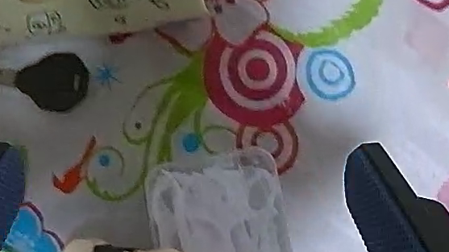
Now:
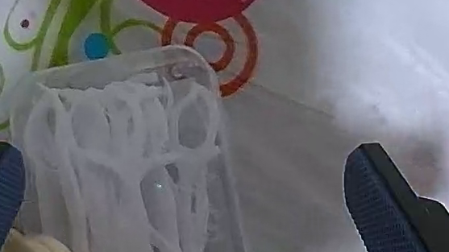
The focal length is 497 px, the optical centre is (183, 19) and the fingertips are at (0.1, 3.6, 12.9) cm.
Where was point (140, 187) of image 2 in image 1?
[230, 235]
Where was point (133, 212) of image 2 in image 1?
[226, 251]
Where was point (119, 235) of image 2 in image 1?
out of view
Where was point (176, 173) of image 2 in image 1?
[249, 226]
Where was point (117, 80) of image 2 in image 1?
[208, 166]
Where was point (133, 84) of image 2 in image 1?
[219, 169]
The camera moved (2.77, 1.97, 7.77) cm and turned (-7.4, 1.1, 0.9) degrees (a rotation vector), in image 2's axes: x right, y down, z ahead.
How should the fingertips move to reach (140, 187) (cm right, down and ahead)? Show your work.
In image 1: (230, 235)
Lens distortion: too large to triangulate
Depth ≈ 12.5 cm
Right of the camera ≈ -1.1 cm
Down from the camera ≈ 4.4 cm
From the fingertips = (right, down, depth) − fingertips = (-1.1, 4.4, 12.5) − (0.1, 3.6, 12.9) = (-1.2, 0.8, -0.4) cm
Between the fingers? yes
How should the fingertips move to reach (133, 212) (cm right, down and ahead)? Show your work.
In image 1: (226, 251)
Lens distortion: too large to triangulate
Depth ≈ 12.1 cm
Right of the camera ≈ -1.3 cm
Down from the camera ≈ 5.0 cm
From the fingertips = (right, down, depth) − fingertips = (-1.3, 5.0, 12.1) − (0.1, 3.6, 12.9) = (-1.4, 1.4, -0.8) cm
Between the fingers? maybe
